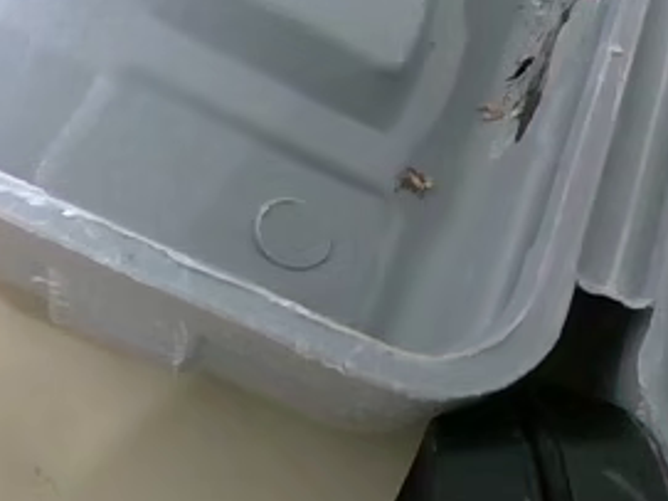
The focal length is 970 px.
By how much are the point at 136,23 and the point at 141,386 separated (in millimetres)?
39

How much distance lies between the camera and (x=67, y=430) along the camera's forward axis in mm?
90

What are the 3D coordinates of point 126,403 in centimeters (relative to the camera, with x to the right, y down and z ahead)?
(-1.9, 1.4, 9.2)

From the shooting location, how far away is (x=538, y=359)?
0.08 metres

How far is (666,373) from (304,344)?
0.03 m

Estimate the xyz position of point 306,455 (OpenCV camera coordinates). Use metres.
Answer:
(-0.002, 0.020, 0.093)

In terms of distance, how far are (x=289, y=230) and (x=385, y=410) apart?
0.03 meters

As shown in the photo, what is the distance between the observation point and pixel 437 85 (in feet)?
0.37

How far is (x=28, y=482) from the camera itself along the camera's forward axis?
8.7 centimetres

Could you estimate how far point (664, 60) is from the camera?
4.02 inches

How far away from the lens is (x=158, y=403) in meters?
0.09

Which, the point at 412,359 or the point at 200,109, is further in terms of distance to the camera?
the point at 200,109

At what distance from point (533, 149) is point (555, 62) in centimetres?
1.5

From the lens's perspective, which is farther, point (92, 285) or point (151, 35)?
point (151, 35)

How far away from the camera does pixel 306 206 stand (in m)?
0.10

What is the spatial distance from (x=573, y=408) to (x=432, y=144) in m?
0.04

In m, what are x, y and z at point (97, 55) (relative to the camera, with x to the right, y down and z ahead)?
(-0.024, -0.020, 0.103)

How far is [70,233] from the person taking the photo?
0.08 meters

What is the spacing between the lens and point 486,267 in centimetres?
9.0

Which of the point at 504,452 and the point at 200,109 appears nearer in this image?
the point at 504,452

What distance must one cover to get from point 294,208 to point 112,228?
0.087 feet
